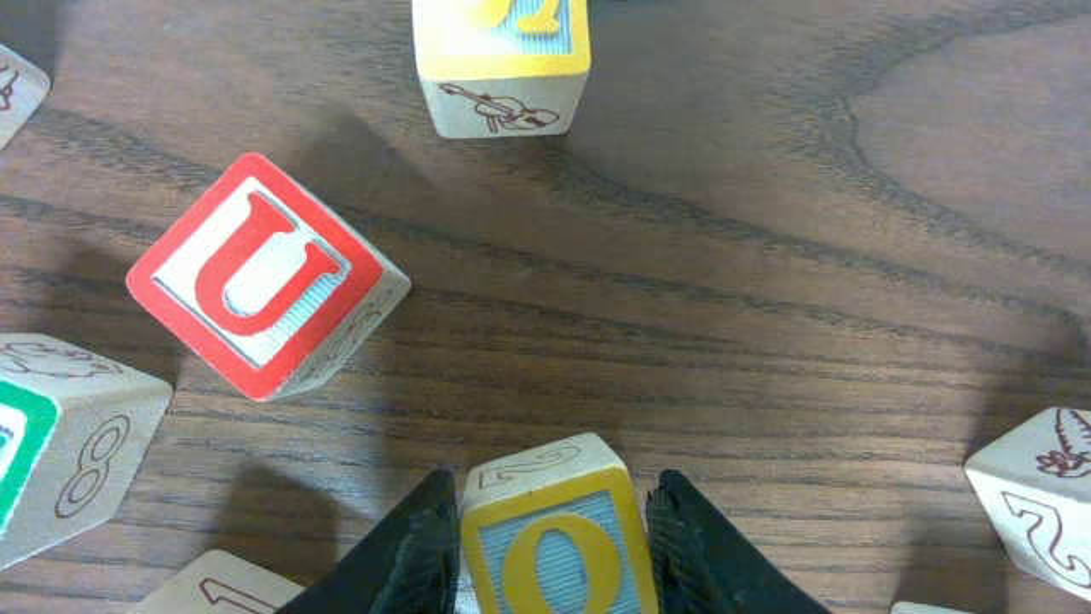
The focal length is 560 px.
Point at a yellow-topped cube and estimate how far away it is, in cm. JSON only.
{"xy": [554, 544], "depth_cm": 8.8}
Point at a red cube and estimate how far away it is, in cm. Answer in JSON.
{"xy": [263, 280], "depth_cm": 8.8}
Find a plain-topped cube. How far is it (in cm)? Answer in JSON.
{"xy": [80, 403], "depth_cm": 8.9}
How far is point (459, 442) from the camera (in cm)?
11.9
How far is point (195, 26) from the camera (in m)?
0.119
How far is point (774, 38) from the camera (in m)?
0.131
